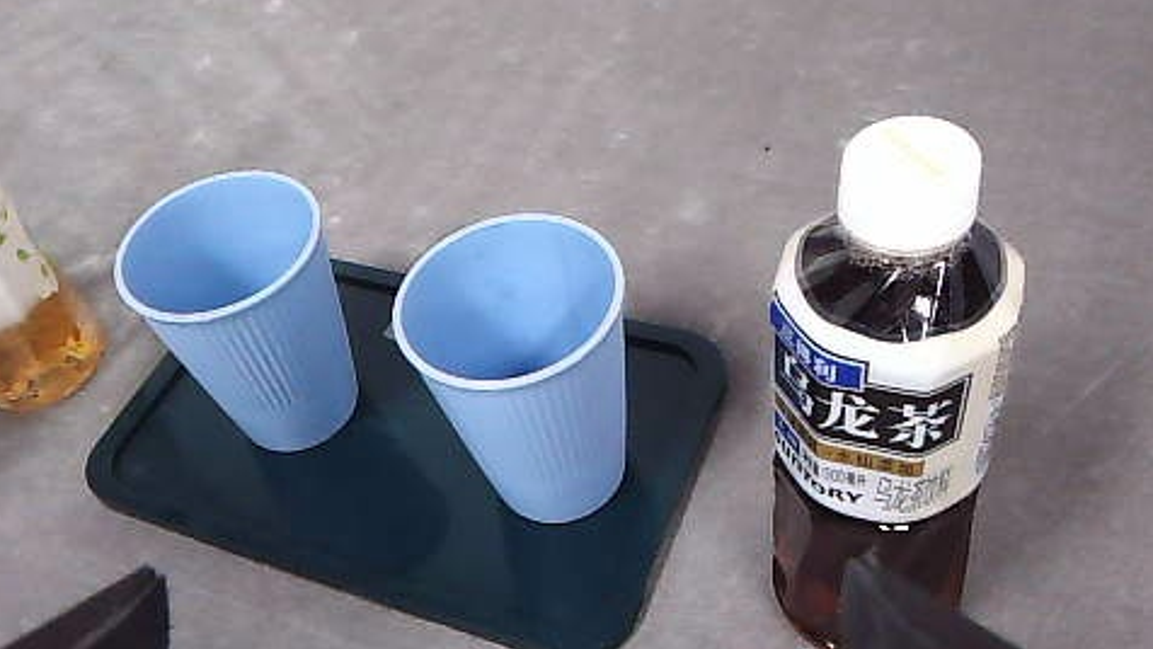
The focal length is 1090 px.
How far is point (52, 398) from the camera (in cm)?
53.8
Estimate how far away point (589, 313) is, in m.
0.41
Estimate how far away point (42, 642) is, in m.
0.10
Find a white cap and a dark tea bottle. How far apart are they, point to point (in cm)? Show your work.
White cap: pixel (911, 165), depth ~ 24.9 cm
Dark tea bottle: pixel (897, 303), depth ~ 26.3 cm
Offset in the image plane ~ 3.1 cm
Depth offset = 26.3 - 24.9 = 1.4 cm
Distance = sqrt(offset in the image plane**2 + depth offset**2) = sqrt(3.1**2 + 1.4**2) = 3.4 cm
